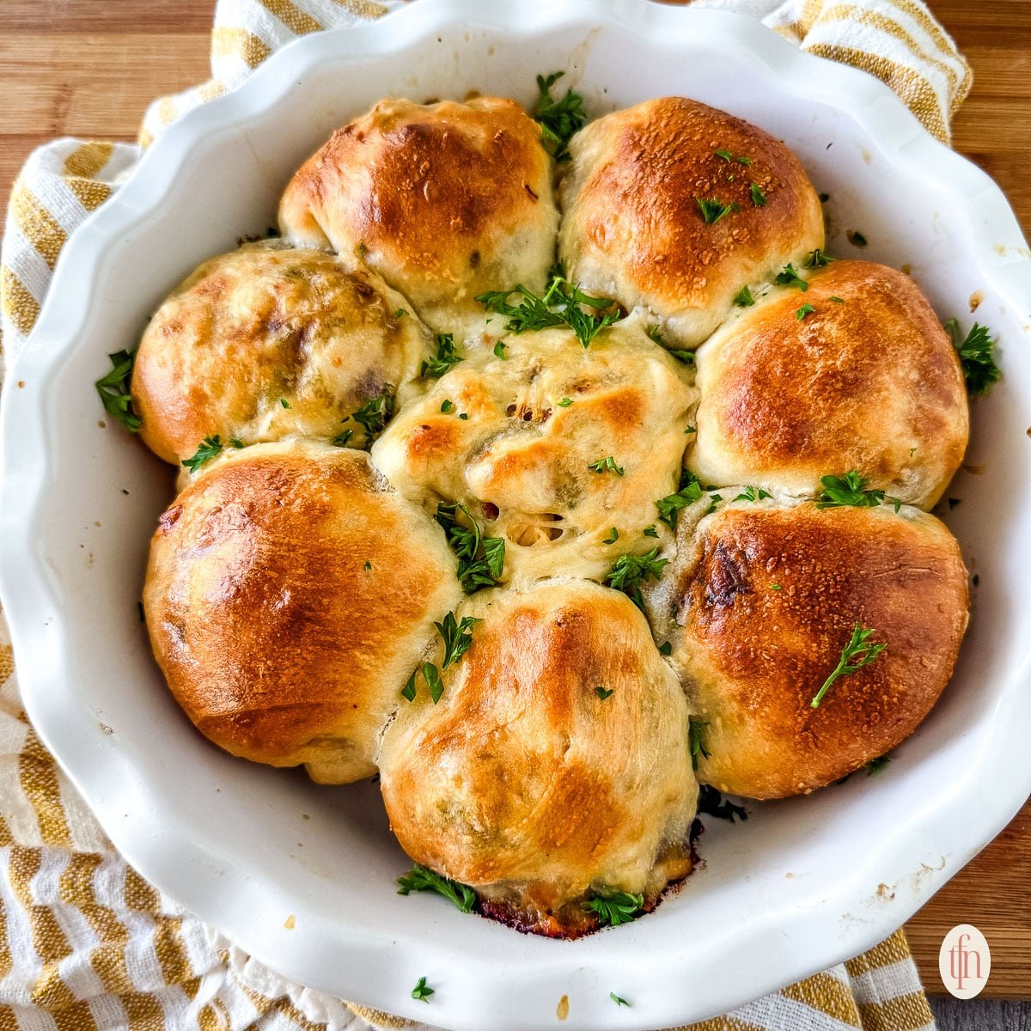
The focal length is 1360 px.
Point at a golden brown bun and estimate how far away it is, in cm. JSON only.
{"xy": [546, 757], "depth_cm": 31.2}
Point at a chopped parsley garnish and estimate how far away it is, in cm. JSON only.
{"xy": [553, 308], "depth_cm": 34.9}
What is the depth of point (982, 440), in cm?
35.1
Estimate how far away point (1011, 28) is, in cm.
42.0
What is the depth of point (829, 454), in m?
0.326
